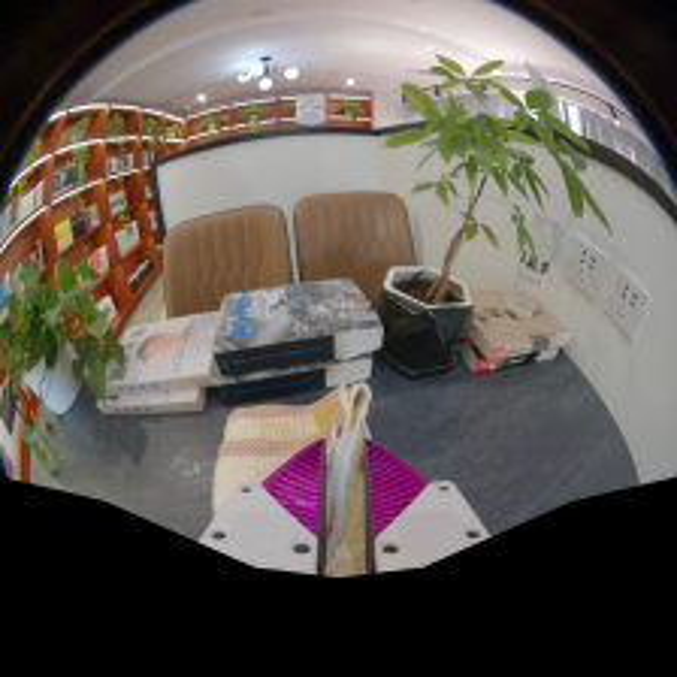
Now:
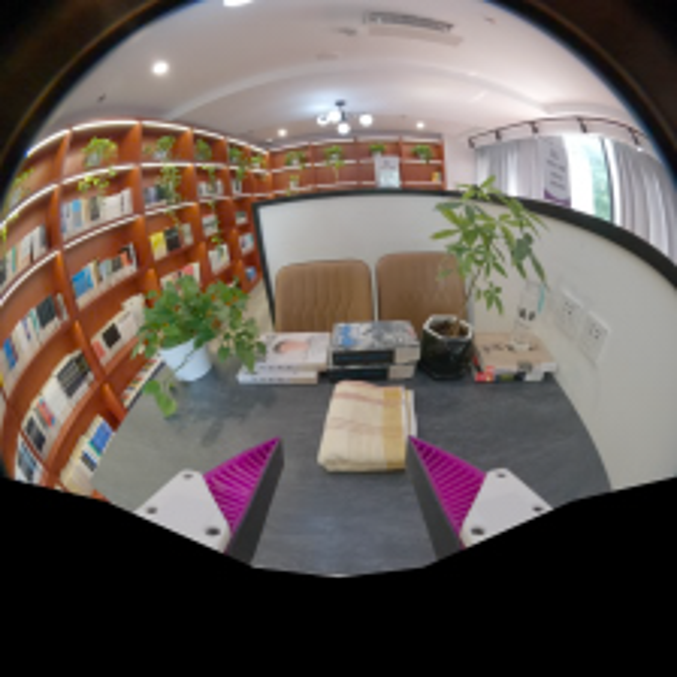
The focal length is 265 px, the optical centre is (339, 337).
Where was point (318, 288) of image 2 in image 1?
[216, 248]
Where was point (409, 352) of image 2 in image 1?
[361, 337]
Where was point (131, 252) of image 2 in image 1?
[39, 248]
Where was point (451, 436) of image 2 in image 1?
[463, 490]
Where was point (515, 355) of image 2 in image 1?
[521, 325]
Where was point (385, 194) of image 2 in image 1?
[307, 134]
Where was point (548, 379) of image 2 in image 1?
[561, 356]
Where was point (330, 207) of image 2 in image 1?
[239, 153]
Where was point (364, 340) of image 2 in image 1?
[274, 320]
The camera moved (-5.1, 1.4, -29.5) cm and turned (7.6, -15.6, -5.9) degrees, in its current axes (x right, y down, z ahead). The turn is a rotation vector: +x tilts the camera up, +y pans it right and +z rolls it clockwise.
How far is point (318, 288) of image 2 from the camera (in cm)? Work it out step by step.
Same point in image 1: (216, 248)
Lens distortion: too large to triangulate
Depth by eye ≈ 108.4 cm
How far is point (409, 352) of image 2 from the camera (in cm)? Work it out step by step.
Same point in image 1: (361, 337)
Lens distortion: small
Without the rotation = (361, 337) rotated by (-7.6, 15.6, 5.9) degrees = (436, 380)
Parallax in y = 380 - 352 = 28 px
Pixels from centre = 380 - 337 = 43 px
Depth = (focal length * move down - pixels from centre * move ahead) / parallax = (265 * 1.4 - 43 * (-29.5)) / 28 = (371 - (-1268.5)) / 28 = 1639.5 / 28 = 58.6 cm
